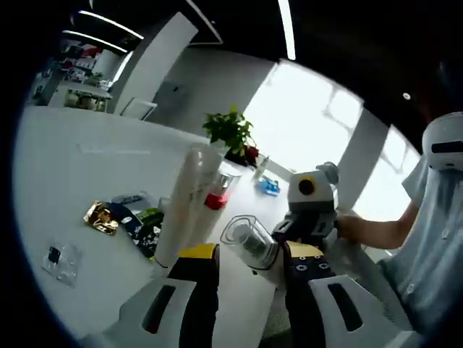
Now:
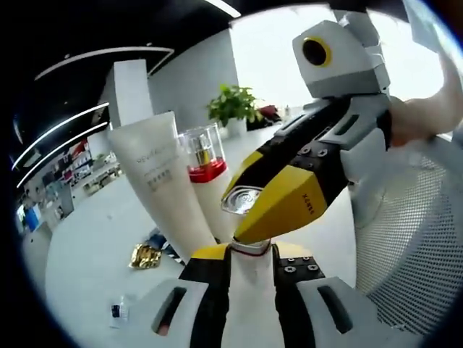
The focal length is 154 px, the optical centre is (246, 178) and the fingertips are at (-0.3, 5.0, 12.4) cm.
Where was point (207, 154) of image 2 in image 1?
[223, 191]
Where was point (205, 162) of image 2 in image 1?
[218, 194]
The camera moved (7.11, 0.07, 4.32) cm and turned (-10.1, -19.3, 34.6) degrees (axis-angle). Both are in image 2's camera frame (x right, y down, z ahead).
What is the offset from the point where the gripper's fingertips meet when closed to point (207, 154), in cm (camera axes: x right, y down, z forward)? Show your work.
Match in image 1: (223, 191)
Lens distortion: small
With the camera's turn undone = (223, 191) rotated by (10.1, 19.3, -34.6) degrees = (276, 161)
Disparity in x = 276 - 207 = 69 px
Pixels from centre = 276 - 246 = 30 px
Depth = (focal length * move right - pixels from centre * move ahead) / disparity = (154 * 7.11 - 30 * 4.32) / 69 = (1094.94 - 129.6) / 69 = 965.34 / 69 = 14.0 cm
Right of the camera = (x - centre x) * depth / focal length = (207 - 246) * 14.0 / 154 = -3.5 cm
Down from the camera = (y - centre y) * depth / focal length = (154 - 178) * 14.0 / 154 = -2.2 cm
From the fingertips = (right, down, depth) - fingertips = (-3.5, -2.2, 14.0) - (-0.3, 5.0, 12.4) = (-3.2, -7.2, 1.6) cm
If I closed now, would that point be between the fingertips? no
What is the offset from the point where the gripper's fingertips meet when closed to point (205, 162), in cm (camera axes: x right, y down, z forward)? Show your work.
Match in image 1: (218, 194)
Lens distortion: small
With the camera's turn undone = (218, 194) rotated by (10.1, 19.3, -34.6) degrees = (273, 166)
Disparity in x = 273 - 205 = 68 px
Pixels from centre = 273 - 246 = 27 px
Depth = (focal length * move right - pixels from centre * move ahead) / disparity = (154 * 7.11 - 27 * 4.32) / 68 = (1094.94 - 116.64) / 68 = 978.3 / 68 = 14.4 cm
Right of the camera = (x - centre x) * depth / focal length = (205 - 246) * 14.4 / 154 = -3.8 cm
Down from the camera = (y - centre y) * depth / focal length = (162 - 178) * 14.4 / 154 = -1.5 cm
From the fingertips = (right, down, depth) - fingertips = (-3.8, -1.5, 14.4) - (-0.3, 5.0, 12.4) = (-3.5, -6.5, 2.0) cm
If I closed now, would that point be between the fingertips? no
